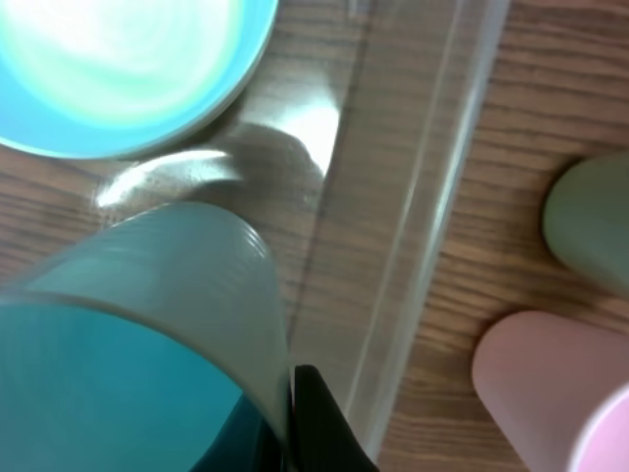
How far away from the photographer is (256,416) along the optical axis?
0.069m

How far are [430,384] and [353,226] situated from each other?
0.093 metres

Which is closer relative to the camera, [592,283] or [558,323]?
[558,323]

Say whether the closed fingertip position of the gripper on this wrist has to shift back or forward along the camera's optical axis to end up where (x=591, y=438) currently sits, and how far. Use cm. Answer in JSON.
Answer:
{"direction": "forward", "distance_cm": 4.2}

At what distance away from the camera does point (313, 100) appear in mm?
193

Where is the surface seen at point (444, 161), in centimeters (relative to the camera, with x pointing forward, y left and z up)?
(20.7, -6.1, 3.5)

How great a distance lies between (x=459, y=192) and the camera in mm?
210

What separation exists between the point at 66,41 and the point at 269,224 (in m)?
0.110

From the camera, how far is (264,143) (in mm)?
193

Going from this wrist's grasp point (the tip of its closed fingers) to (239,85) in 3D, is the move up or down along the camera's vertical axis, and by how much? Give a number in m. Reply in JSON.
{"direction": "up", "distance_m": 0.082}

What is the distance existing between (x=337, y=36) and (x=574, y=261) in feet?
0.480

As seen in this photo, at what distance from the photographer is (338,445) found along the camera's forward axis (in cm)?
6.1

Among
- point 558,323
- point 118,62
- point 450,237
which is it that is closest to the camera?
point 118,62

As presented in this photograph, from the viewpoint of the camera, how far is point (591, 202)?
17.9 centimetres

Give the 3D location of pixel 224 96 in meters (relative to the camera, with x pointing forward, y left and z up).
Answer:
(0.134, 0.029, 0.045)

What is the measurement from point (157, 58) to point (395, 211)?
12.4 cm

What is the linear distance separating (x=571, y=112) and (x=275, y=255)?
15.8cm

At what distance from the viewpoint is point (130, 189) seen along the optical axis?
187mm

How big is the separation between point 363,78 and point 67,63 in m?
0.123

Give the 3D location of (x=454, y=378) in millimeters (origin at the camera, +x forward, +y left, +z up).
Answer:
(224, -71, -73)

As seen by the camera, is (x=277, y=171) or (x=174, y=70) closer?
(x=174, y=70)

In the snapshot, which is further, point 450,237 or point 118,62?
point 450,237

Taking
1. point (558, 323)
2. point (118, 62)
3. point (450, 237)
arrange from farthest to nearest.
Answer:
point (450, 237)
point (558, 323)
point (118, 62)

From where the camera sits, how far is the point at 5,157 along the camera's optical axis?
0.177 metres

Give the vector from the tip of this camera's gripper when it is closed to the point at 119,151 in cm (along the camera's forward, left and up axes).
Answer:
(3.7, 5.5, 6.1)

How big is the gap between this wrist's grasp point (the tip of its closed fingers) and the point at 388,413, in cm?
14.7

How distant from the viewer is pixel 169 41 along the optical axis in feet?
0.527
